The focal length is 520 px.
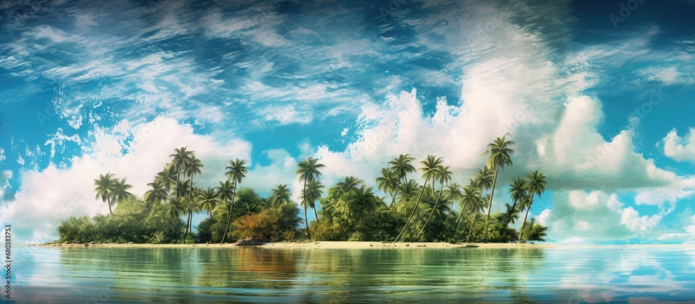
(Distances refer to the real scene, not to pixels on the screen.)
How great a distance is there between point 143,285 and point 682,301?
1696cm

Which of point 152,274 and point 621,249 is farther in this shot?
point 621,249

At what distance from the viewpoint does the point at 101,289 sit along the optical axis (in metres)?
16.8

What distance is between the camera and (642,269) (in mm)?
27203

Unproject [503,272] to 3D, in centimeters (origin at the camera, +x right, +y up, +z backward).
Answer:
(729, -562, -2408)

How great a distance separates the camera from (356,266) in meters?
27.7

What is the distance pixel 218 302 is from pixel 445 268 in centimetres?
1656

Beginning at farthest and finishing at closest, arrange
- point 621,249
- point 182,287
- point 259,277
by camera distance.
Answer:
point 621,249 > point 259,277 > point 182,287

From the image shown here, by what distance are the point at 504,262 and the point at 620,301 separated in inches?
729

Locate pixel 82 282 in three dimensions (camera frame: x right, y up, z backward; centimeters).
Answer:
(-986, -486, -1916)

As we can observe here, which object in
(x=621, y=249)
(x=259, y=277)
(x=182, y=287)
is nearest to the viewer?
(x=182, y=287)

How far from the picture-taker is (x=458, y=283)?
18625mm

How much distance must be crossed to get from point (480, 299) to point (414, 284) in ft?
13.6

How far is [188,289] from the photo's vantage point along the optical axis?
1648 cm

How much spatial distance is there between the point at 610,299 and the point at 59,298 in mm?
15949

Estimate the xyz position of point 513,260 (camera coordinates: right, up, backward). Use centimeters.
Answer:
(1155, -752, -3575)

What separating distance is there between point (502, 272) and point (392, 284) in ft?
27.4

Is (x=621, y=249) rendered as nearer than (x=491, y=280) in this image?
No

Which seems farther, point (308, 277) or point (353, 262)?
point (353, 262)

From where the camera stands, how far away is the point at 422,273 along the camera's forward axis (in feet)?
75.3

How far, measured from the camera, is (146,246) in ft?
262

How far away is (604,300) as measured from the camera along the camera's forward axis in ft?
48.9

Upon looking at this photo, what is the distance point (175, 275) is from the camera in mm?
22547
